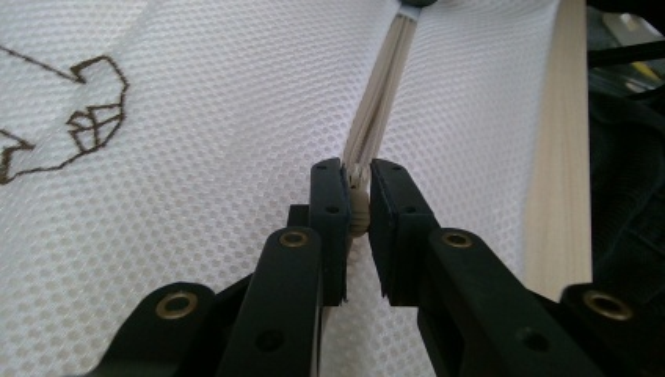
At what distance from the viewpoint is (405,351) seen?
0.411 feet

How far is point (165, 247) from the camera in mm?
120

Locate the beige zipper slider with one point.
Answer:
(358, 215)

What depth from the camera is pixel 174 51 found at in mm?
146

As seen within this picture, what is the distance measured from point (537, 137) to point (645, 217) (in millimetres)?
89

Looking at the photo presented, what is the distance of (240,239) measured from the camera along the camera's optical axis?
126 millimetres

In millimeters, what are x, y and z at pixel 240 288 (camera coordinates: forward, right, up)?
(71, -19, -21)

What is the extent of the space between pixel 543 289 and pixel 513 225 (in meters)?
0.029

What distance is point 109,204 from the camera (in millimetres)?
120

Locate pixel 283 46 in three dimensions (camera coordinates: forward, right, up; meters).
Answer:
(0.159, -0.023, 0.067)

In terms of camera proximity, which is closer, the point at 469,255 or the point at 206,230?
the point at 469,255

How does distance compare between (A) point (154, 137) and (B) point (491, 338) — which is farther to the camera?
(A) point (154, 137)

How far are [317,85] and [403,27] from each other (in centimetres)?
6.3

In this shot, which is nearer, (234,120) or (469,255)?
(469,255)

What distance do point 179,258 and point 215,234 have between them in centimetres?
1.4

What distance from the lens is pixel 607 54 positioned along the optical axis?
924 millimetres

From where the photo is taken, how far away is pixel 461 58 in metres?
0.181

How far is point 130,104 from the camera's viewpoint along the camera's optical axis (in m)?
0.134
